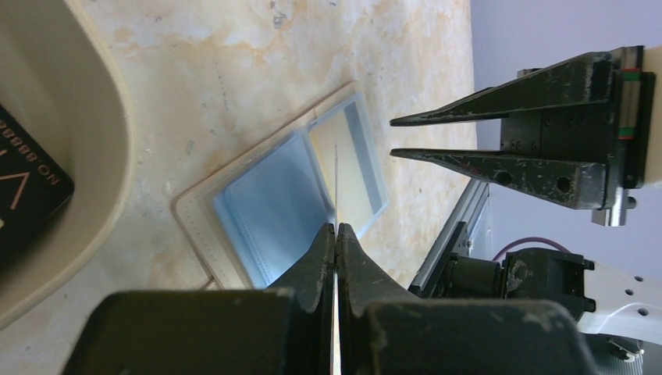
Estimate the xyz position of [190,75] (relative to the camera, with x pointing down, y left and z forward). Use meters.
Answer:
(-0.046, 0.060, 0.139)

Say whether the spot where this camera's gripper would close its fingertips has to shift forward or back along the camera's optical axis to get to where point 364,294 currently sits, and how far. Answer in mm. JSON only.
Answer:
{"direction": "back", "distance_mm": 74}

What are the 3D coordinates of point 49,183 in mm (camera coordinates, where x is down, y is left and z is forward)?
(-1, 71, 83)

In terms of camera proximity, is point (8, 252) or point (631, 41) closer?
point (8, 252)

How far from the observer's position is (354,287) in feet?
0.260

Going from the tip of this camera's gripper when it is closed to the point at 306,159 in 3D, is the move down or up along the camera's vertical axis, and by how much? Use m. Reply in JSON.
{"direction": "up", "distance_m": 0.035}

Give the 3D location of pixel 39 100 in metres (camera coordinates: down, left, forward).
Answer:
(-0.024, 0.082, 0.092)

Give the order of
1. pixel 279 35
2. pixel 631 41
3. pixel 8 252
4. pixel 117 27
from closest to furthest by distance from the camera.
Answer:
pixel 8 252, pixel 117 27, pixel 279 35, pixel 631 41

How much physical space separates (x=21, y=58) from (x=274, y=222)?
10.8 centimetres

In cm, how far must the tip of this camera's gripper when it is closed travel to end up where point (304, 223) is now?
4.3

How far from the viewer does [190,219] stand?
14.1cm

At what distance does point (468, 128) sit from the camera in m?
0.536

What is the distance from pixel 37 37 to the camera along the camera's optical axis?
78mm

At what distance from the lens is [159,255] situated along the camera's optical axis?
13.2 cm

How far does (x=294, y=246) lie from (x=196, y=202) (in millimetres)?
59

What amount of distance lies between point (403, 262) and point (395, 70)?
185 millimetres

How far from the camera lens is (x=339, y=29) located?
0.743 ft

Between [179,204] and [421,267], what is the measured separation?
318mm

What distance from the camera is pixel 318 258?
0.333 feet

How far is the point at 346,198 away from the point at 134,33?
0.156m

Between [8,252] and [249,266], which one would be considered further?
[249,266]

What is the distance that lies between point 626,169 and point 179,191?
0.646 ft

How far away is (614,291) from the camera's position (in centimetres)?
33.9

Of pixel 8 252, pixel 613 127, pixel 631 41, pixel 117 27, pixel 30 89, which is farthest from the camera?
pixel 631 41

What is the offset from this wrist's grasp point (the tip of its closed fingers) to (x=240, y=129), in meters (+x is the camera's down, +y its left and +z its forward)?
(-0.047, 0.046, 0.012)

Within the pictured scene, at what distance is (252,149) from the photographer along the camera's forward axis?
16.7 centimetres

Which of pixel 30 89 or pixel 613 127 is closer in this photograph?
pixel 30 89
